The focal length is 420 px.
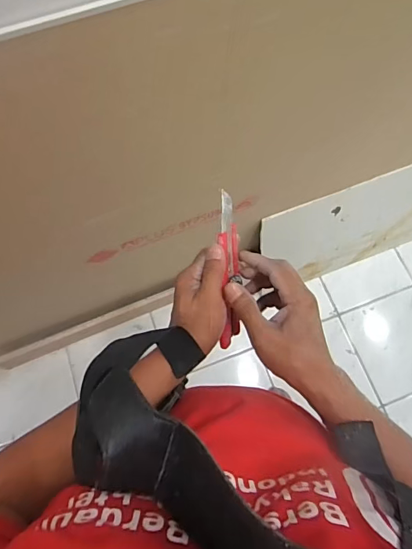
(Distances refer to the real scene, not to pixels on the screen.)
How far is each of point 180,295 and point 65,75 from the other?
622mm

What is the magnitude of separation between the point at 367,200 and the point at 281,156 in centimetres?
36.5

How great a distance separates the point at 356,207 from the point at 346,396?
93.0 centimetres

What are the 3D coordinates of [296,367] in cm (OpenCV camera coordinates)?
(8.6, 8.2, 43.6)

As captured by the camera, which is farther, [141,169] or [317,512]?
[141,169]

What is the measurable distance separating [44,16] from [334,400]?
18.13 inches

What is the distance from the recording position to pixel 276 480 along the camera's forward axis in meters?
0.353

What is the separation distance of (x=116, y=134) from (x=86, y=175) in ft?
0.387

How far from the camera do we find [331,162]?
1100 millimetres

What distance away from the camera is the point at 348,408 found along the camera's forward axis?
0.434 metres

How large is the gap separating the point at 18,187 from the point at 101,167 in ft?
0.607

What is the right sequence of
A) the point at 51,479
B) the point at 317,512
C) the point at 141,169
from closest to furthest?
the point at 317,512
the point at 51,479
the point at 141,169

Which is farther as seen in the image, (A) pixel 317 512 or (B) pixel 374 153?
(B) pixel 374 153

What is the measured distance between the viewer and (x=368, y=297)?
151.4 centimetres

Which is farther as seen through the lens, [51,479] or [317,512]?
[51,479]

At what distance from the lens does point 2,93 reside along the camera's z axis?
30.68 inches

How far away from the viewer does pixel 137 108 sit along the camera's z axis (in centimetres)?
89.2

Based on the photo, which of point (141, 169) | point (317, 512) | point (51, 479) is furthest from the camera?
point (141, 169)

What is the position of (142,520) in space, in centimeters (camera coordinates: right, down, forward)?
(-3.9, 14.3, 28.4)

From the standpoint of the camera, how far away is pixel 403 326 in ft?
4.909

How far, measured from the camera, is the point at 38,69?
2.585 ft

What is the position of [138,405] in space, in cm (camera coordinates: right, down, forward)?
(-4.6, 8.2, 30.0)

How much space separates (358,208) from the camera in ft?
4.136
